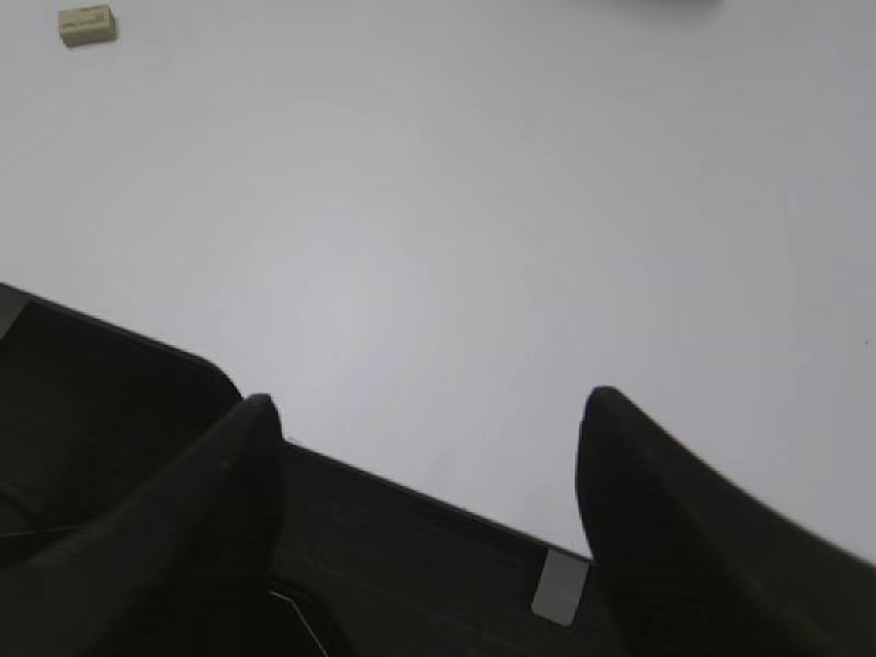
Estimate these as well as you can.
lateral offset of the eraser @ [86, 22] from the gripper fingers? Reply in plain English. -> Maybe 21cm to the left.
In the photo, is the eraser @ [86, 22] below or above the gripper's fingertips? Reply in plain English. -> The eraser @ [86, 22] appears above the gripper's fingertips in the photo.
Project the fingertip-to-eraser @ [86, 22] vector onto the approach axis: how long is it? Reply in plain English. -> Estimated 36cm.
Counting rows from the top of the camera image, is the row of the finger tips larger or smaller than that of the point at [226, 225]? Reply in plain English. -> The row number is larger for the finger tips.
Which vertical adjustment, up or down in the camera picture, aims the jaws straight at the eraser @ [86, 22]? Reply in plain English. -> Up from the camera's view.
